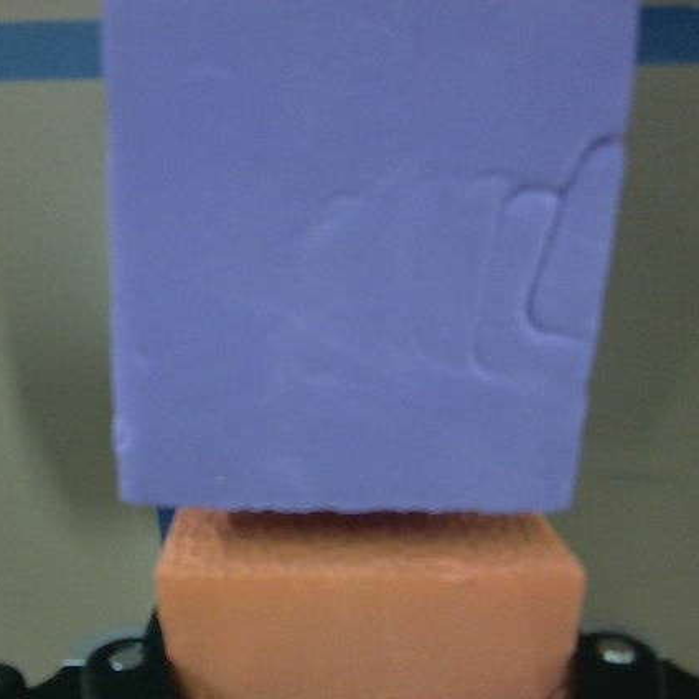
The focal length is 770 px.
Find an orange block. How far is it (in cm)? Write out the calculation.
Position in the image: (370, 643)
Edges: (165, 649), (569, 657)
Size in the image = √((569 − 165)² + (657 − 649)²) = 404 px
Real size ≈ 5.5 cm
Distance from the camera = focal length × real size / size in the image = 770 × 5.5 / 404 = 10.5 cm
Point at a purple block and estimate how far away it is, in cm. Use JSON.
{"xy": [355, 249], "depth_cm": 8.7}
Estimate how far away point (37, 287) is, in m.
0.151
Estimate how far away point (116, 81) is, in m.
0.083
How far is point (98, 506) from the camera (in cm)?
16.4
